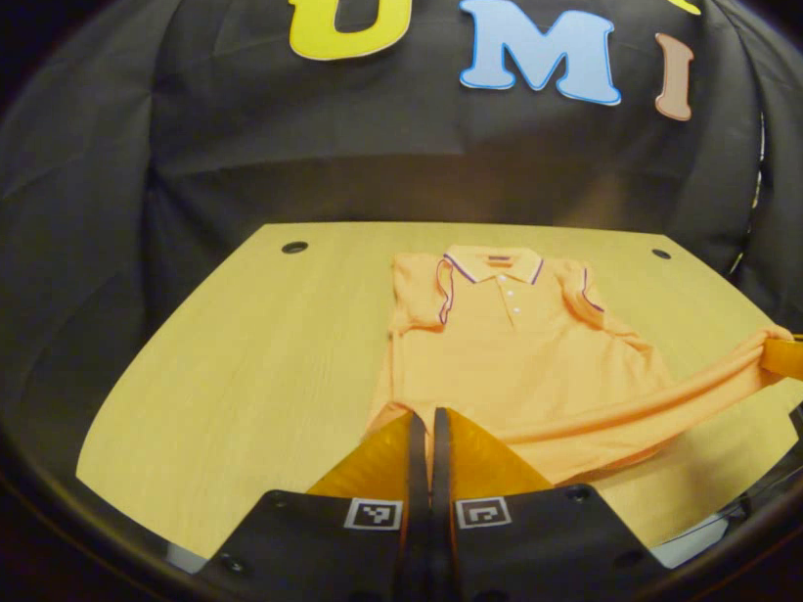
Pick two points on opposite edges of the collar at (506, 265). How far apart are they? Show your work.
Real size ≈ 16.7 cm
Edges: (452, 263), (541, 267)
Size in the image = √((541 - 452)² + (267 - 263)²) = 89 px
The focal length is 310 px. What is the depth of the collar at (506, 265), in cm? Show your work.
Distance = focal length × real size / size in the image = 310 × 16.7 / 89 = 58.2 cm
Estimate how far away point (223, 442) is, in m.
0.225
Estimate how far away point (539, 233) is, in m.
0.728
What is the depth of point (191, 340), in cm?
35.3
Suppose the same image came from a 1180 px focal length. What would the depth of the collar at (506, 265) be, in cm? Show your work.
Distance = focal length × real size / size in the image = 1180 × 16.7 / 89 = 221.4 cm
